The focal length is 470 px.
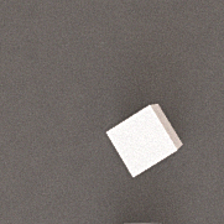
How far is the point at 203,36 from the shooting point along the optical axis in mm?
276

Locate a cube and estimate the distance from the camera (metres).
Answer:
(145,139), 0.258 metres

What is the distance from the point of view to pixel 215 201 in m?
0.278

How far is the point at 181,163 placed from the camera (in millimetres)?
282

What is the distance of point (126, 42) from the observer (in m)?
0.288

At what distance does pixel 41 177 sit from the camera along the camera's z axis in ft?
0.998

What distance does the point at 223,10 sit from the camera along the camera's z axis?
0.272 m
